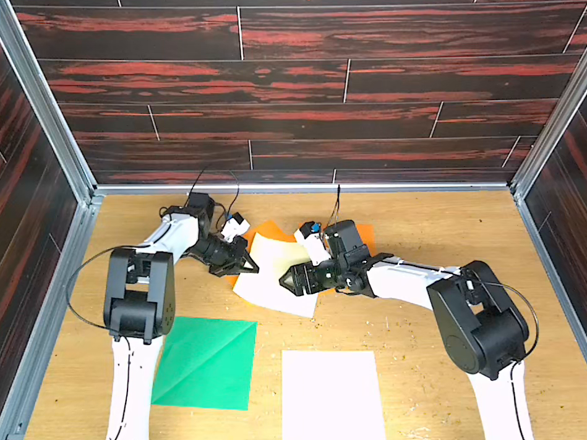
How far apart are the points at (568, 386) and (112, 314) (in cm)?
86.7
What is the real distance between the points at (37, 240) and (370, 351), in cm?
77.7
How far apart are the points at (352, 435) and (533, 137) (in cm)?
85.2
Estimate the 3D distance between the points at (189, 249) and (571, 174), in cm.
89.5
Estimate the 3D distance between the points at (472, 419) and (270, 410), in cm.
38.1
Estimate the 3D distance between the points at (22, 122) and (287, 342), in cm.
74.3
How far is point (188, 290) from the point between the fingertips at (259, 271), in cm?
16.7
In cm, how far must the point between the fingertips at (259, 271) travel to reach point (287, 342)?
18.8
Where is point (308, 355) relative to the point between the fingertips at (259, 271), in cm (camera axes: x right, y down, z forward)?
10.8, 16.3, -12.2
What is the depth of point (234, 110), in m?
1.062
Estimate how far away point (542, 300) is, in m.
1.023
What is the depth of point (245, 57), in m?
0.953
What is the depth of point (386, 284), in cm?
73.6
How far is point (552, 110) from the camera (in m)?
1.069
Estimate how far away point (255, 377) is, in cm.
90.9
